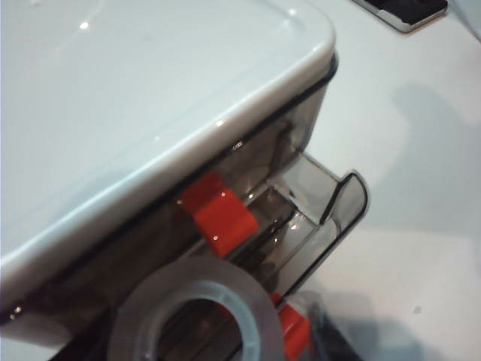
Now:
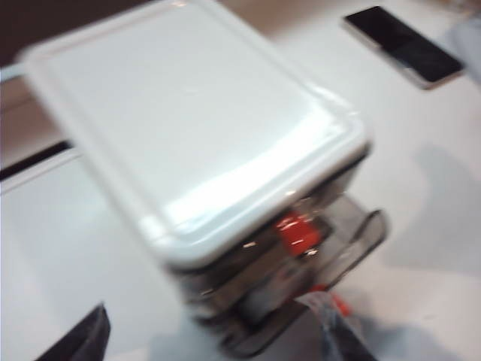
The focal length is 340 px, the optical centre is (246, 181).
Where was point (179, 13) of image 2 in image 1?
out of view
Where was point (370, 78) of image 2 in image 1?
[340, 24]
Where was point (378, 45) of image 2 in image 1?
out of view
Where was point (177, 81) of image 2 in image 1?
out of view
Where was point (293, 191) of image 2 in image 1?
[199, 138]
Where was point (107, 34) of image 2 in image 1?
out of view
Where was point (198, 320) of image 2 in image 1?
hidden
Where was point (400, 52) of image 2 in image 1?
out of view
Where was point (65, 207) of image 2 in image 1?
out of view
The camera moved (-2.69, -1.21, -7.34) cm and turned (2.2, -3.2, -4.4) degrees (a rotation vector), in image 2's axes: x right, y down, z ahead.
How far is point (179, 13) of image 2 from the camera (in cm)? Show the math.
Match in image 1: out of view, so can't triangulate
Depth ≈ 22.2 cm
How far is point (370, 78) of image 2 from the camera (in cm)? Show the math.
Match in image 1: (340, 24)
Lens distortion: small
With the camera's turn undone = (340, 24) rotated by (-2.2, 3.2, 4.4) degrees = (370, 45)
Disparity in y = 45 - 78 = -33 px
Pixels from centre = 45 - 181 = -136 px
Depth = (focal length * move down - pixels from centre * move ahead) / disparity = (340 * (-1.21) - (-136) * (-7.34)) / (-33) = (-411.4 - 998.24) / (-33) = -1409.64 / (-33) = 42.7 cm
